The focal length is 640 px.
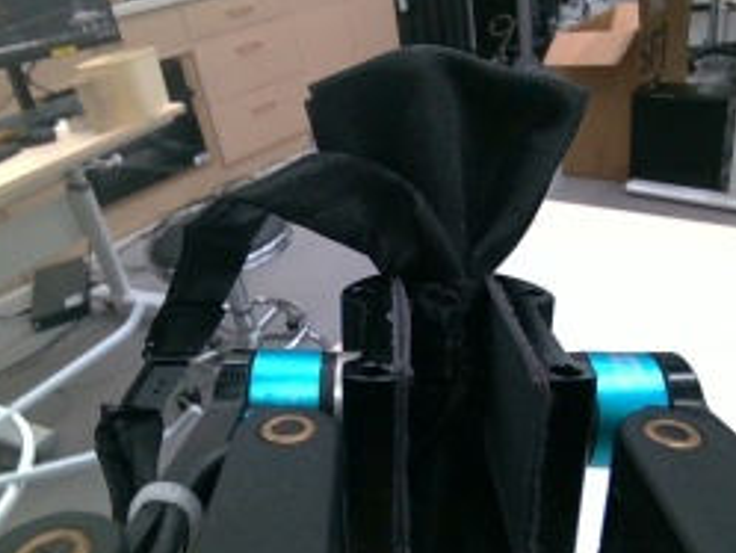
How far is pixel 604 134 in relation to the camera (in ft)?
7.426

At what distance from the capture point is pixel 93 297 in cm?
210.6

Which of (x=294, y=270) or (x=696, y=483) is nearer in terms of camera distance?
(x=696, y=483)

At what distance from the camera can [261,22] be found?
2845 millimetres

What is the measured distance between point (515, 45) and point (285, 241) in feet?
9.007

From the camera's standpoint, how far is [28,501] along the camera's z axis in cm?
141.3

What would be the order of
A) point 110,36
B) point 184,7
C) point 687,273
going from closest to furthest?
1. point 687,273
2. point 110,36
3. point 184,7

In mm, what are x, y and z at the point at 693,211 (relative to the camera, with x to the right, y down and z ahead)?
(1070, -214, 2092)

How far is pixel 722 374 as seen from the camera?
0.462 meters

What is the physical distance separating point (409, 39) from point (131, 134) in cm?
250.0

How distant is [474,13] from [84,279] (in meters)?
2.647

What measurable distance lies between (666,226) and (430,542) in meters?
0.673

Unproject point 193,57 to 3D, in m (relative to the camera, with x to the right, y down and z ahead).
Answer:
(-0.709, -0.891, 2.654)

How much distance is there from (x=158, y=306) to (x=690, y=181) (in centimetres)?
178.0

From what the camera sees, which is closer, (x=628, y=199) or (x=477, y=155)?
(x=477, y=155)

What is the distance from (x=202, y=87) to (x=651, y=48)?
173.7cm

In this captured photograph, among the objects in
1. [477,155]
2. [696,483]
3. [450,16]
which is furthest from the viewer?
[450,16]

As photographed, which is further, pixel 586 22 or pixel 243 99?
pixel 243 99

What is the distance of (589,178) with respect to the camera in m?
2.408

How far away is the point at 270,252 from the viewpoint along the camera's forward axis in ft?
4.414

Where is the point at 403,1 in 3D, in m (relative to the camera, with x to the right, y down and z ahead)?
(0.195, -1.486, 3.511)

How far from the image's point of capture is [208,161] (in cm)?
285.5

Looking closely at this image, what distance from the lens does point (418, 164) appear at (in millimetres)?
87
